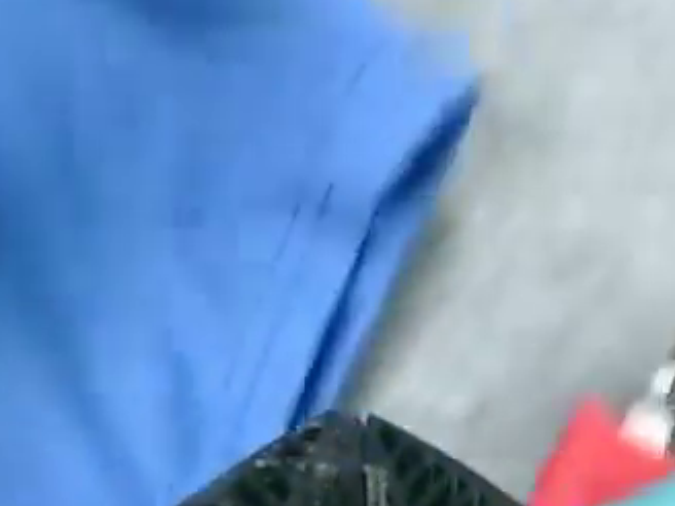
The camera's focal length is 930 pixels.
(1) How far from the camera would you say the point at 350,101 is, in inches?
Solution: 9.4
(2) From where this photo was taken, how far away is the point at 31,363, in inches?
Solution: 9.0
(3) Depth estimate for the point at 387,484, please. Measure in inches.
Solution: 4.6
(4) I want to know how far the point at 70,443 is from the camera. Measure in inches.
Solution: 9.0
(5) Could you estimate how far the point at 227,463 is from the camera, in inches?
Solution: 9.2
